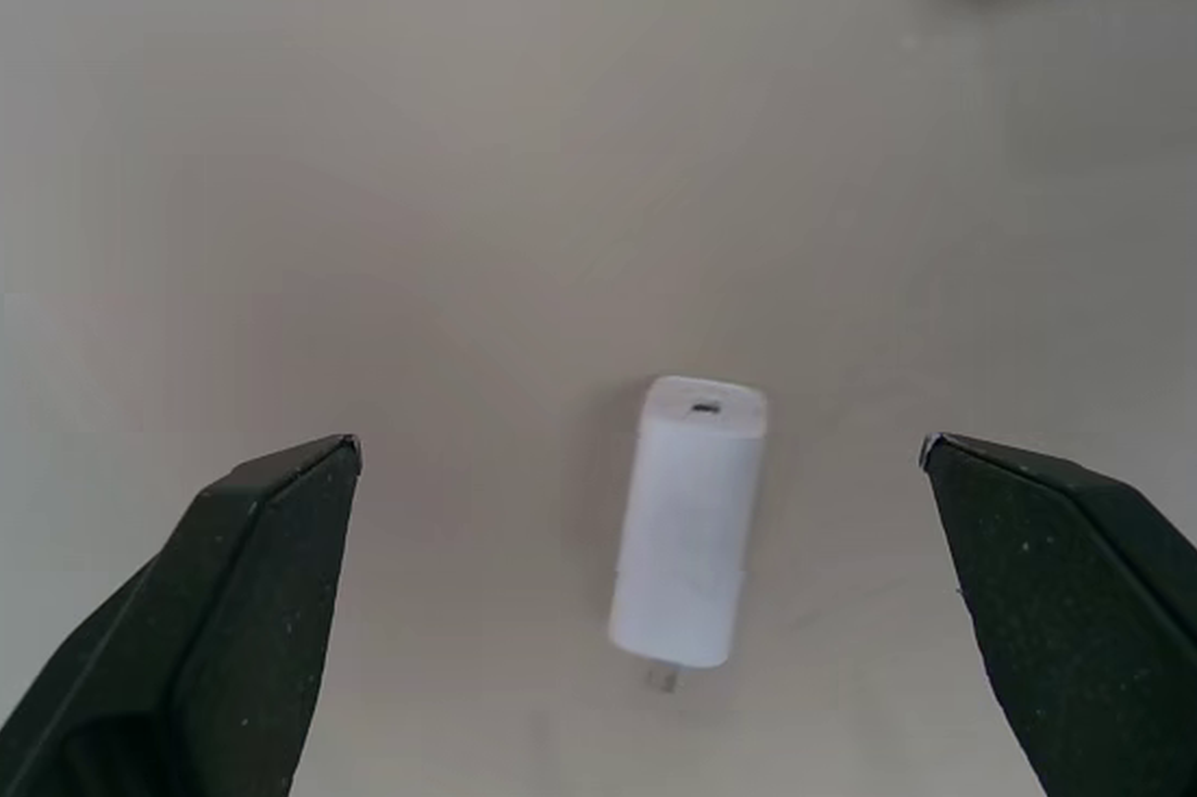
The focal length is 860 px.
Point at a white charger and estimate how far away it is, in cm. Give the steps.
Location: (689, 524)
Endpoints: (664, 664), (710, 381)
Span in the image = √((710 - 664)² + (664 - 381)²) = 287 px
Actual span ≈ 5.0 cm
Depth = focal length × actual span / span in the image = 860 × 5.0 / 287 = 15.0 cm
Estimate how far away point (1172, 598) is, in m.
0.064
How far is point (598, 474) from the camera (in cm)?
16.3
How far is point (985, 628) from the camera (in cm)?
9.0
